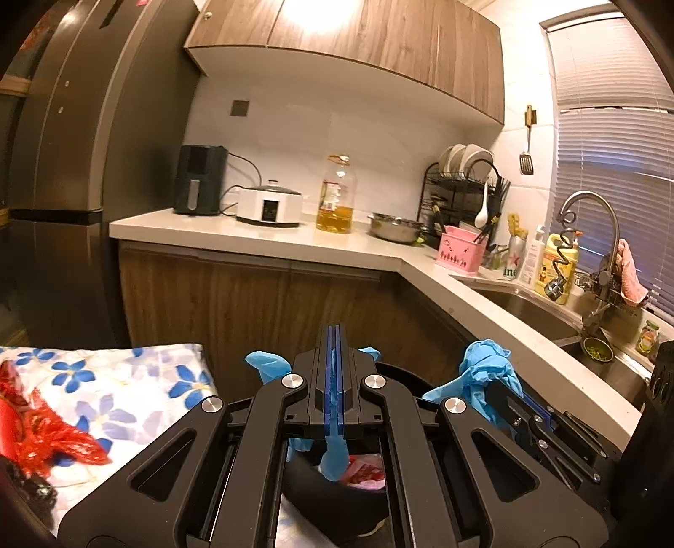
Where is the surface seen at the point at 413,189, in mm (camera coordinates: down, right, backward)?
(-439, 443, -1335)

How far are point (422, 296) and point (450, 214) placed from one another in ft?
2.157

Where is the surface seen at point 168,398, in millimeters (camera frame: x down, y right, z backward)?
(197, -250, -291)

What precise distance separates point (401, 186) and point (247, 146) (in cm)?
83.9

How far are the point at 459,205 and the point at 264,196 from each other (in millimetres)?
1103

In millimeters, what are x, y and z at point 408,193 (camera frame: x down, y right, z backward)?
(-413, 412, -1338)

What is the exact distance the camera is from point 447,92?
2.815ft

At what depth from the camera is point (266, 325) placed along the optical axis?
80.3 centimetres

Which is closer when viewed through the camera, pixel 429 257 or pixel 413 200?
pixel 429 257

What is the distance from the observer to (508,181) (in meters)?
0.956

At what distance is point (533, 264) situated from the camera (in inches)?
28.72

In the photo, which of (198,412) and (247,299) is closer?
(198,412)

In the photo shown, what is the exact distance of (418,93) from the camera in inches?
37.62

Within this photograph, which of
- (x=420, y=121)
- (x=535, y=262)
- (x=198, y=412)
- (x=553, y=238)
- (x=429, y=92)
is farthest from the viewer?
(x=420, y=121)

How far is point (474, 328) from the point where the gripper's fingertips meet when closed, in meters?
0.408

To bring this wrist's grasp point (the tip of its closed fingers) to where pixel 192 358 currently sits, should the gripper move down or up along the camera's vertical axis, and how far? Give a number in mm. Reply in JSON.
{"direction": "down", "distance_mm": 130}

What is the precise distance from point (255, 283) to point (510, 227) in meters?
0.983

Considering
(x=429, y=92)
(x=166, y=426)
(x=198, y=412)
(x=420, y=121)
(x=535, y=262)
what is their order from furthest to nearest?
1. (x=420, y=121)
2. (x=429, y=92)
3. (x=535, y=262)
4. (x=166, y=426)
5. (x=198, y=412)

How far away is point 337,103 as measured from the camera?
3.708 ft

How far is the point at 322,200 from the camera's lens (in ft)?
3.529

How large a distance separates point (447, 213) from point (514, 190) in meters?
0.370

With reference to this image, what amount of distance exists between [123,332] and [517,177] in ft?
5.822

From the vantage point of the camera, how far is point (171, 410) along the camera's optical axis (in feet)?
0.891

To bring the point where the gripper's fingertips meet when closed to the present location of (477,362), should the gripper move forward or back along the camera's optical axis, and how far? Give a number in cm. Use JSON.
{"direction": "forward", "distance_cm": 2.2}

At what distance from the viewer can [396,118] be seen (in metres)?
1.200

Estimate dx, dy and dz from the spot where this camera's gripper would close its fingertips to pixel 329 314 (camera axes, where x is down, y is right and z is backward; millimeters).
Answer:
(116, -15, -701)

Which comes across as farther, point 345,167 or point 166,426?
point 345,167
